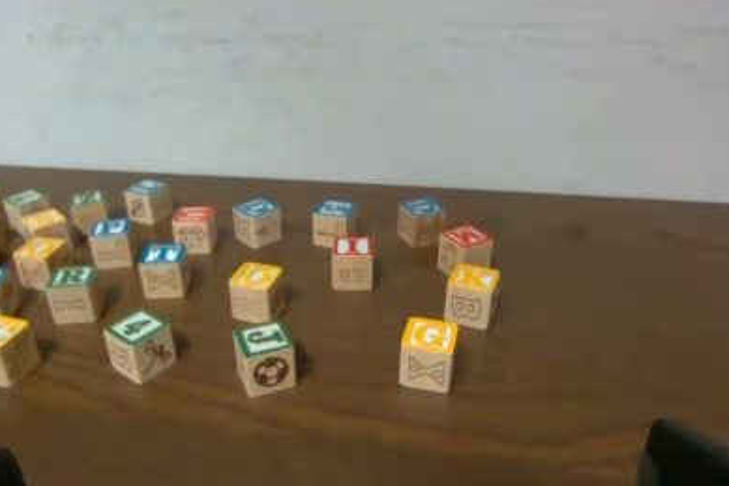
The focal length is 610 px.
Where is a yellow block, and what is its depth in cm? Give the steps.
Location: (428, 334)
Edges: (405, 331), (455, 339)
Size in the image = sqrt((455 - 405)**2 + (339 - 331)**2) = 51 px
Actual size ~ 2.9 cm
Distance from the camera = focal length * actual size / size in the image = 610 * 2.9 / 51 = 34.7 cm
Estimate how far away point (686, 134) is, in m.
0.542
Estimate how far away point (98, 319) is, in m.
0.430
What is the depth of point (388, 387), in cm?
36.1
